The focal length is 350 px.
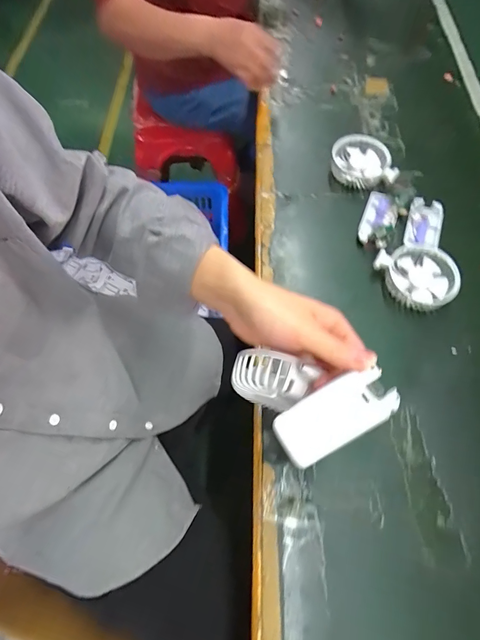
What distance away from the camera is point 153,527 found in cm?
45.1

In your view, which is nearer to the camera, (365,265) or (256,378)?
(256,378)

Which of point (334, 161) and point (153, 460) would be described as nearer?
point (153, 460)

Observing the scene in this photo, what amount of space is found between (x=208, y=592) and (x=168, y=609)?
59 mm

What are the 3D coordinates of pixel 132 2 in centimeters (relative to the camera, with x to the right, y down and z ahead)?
(-18.5, -54.8, 59.5)

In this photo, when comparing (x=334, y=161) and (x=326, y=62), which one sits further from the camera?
(x=326, y=62)

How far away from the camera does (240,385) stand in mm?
336

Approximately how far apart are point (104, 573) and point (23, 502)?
0.518 ft

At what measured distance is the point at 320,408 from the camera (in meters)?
0.277

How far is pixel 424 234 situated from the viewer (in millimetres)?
528

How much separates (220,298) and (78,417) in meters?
0.235

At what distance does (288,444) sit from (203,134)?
0.906 metres

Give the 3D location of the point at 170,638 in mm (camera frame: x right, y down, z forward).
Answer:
(-94, 434, 470)

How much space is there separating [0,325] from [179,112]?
0.834 meters

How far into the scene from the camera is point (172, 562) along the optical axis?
53.7 centimetres

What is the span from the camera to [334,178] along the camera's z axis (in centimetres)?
56.9

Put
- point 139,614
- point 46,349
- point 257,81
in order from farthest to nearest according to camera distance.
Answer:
point 257,81 > point 139,614 > point 46,349

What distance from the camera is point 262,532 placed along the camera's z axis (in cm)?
36.5

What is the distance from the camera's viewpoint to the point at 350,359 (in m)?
0.270

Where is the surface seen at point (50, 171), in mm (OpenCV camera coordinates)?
(-165, -129, 301)

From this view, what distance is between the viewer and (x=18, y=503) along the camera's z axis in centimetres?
33.3

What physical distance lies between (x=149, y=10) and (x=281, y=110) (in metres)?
0.276

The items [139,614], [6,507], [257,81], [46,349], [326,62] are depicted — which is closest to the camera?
[6,507]
